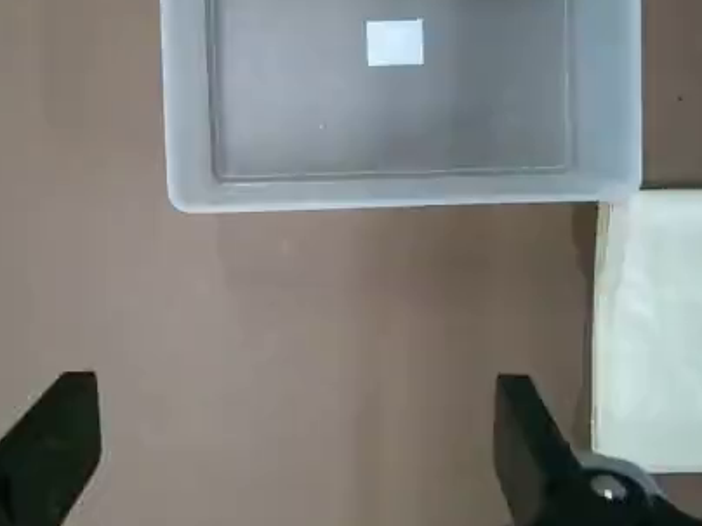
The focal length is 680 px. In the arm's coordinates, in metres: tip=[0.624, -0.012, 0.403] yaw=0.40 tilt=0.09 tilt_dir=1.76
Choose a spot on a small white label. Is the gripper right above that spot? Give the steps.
Small white label: pixel (393, 42)
Where the gripper would land: (325, 210)
Offset right in the picture ~ 0.056 m
Offset up in the picture ~ 0.138 m
Picture right, in the arm's axes = (cos(yaw), sin(yaw)) = (cos(0.40), sin(0.40)) = (0.921, 0.389)
Picture up, in the arm's axes = (-sin(yaw), cos(yaw)) = (-0.389, 0.921)
Move = offset right * picture right + offset up * picture up = 0.056 * (0.921, 0.389) + 0.138 * (-0.389, 0.921) = (-0.002, 0.149) m
New position = tip + move = (0.624, -0.012) + (-0.002, 0.149) = (0.622, 0.137) m
Length of the move = sqrt((-0.002)**2 + 0.149**2) = 0.149 m
Lined up (within 0.02 m)? 0.149 >= 0.02, so no
